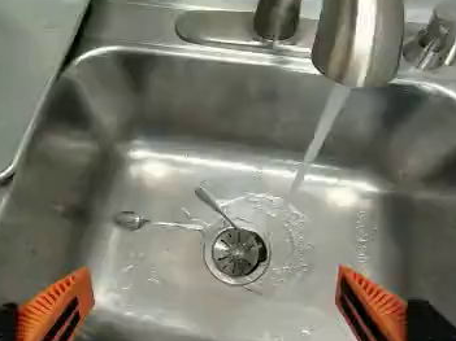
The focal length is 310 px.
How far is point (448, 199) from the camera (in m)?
0.390
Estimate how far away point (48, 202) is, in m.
0.416
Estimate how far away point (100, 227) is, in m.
0.534
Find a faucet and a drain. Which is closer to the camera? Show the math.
Faucet: pixel (357, 44), depth ≈ 16.9 cm
Drain: pixel (239, 252), depth ≈ 53.4 cm
Comparison: 16.9 < 53.4
Answer: faucet
